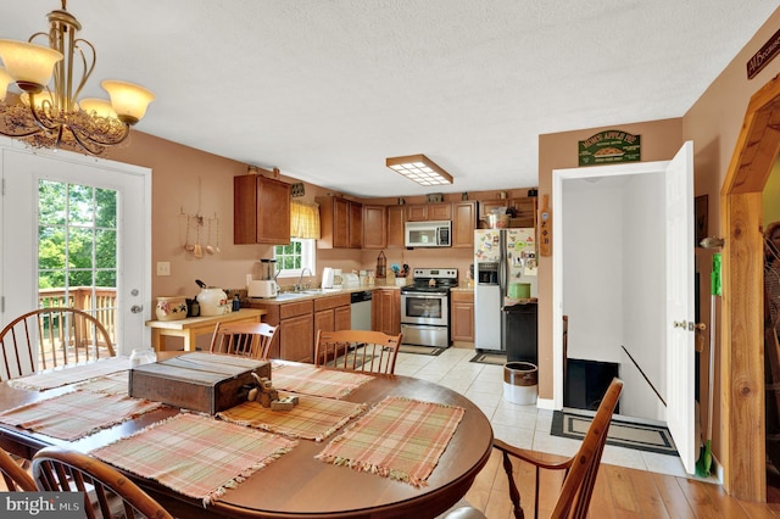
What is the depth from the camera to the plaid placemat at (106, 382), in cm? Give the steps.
Edges: (77, 386), (128, 386)
Actual size across the line of sight ≈ 21.5 cm
Size in pixels = 128 - 77 = 51 px
Focal length ≈ 390 px
Depth = focal length * actual size / size in pixels = 390 * 21.5 / 51 = 164.4 cm
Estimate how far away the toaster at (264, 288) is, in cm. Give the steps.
Edges: (246, 289), (279, 289)
Actual size across the line of sight ≈ 35.2 cm
Size in pixels = 279 - 246 = 33 px
Depth = focal length * actual size / size in pixels = 390 * 35.2 / 33 = 416.0 cm
